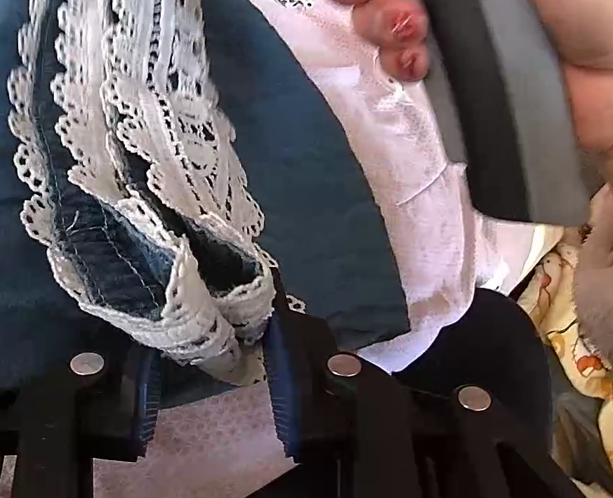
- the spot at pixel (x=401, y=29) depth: 4.2 in
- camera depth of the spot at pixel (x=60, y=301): 4.1 in
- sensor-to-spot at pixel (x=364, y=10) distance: 4.3 in
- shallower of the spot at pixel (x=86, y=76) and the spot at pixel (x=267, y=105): the spot at pixel (x=86, y=76)
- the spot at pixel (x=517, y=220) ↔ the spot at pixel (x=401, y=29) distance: 2.6 in
